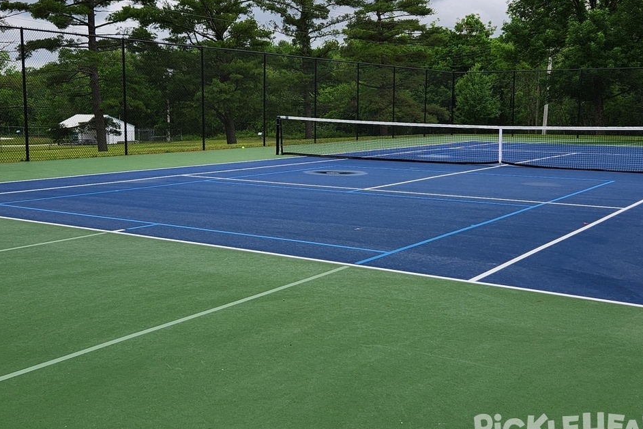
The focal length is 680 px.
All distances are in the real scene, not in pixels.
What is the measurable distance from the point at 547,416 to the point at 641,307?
2.20m

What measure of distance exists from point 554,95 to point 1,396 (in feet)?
117

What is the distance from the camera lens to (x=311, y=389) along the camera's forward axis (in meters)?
3.49

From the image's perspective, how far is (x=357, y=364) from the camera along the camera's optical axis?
385 cm

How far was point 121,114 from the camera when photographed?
3616cm

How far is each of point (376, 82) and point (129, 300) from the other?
108 feet

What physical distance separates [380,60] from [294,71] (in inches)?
326

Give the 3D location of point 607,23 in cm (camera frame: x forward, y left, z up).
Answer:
(3437, -1435, 960)

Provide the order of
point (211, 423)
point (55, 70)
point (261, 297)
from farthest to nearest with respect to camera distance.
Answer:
point (55, 70) → point (261, 297) → point (211, 423)

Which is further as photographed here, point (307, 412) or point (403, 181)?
point (403, 181)

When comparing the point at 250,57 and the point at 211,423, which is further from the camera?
the point at 250,57

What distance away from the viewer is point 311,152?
23.5 metres

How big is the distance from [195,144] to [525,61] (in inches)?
882

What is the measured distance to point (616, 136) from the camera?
1374 inches

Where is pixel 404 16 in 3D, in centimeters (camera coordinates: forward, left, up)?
(4179, -507, 1219)

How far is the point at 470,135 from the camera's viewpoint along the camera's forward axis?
36283mm

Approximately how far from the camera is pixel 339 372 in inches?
147

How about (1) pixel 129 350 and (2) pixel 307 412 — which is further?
(1) pixel 129 350

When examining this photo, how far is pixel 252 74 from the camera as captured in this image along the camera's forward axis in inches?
1346

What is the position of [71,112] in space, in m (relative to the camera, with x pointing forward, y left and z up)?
(29.76, 11.01, 4.50)

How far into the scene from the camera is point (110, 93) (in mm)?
32688

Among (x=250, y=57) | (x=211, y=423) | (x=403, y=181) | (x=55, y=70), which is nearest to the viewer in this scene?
(x=211, y=423)

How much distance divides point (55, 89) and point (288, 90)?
1153 cm
